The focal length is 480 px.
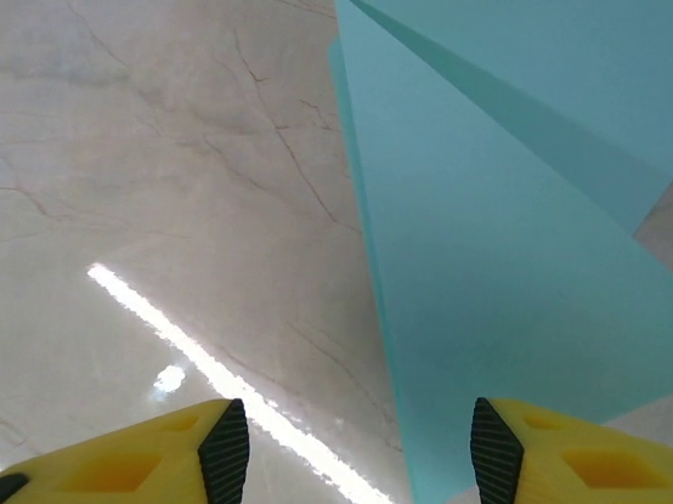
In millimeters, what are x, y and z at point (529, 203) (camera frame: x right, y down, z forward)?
(51, -13, 125)

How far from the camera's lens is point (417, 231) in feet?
0.426

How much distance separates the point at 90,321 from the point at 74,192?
3.9 cm

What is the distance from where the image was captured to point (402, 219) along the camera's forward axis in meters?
0.130

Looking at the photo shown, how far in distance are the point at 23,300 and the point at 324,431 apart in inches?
3.94

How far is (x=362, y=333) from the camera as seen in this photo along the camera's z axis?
133mm

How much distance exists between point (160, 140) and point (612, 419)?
14.7cm

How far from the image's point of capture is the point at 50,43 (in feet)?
0.469

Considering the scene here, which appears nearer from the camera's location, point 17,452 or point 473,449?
point 473,449

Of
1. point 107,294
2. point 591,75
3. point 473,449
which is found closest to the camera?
point 473,449

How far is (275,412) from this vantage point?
13.8 cm

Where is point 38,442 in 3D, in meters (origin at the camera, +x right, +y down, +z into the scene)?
(-0.092, 0.059, 0.150)

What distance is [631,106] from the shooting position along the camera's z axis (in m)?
0.120

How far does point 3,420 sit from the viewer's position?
151 mm

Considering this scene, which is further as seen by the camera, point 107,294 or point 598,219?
point 107,294

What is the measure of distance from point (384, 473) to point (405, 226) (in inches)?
2.73

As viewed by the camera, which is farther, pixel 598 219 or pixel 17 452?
pixel 17 452

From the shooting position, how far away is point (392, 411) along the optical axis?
13.3cm

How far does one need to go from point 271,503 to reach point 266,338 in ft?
0.159

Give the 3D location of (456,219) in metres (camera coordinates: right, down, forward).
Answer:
(0.032, -0.009, 0.128)

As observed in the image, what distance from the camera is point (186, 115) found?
0.452ft

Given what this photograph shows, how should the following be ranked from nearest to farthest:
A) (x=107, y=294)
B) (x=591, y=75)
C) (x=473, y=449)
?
(x=473, y=449) < (x=591, y=75) < (x=107, y=294)

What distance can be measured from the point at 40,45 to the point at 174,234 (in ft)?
0.231
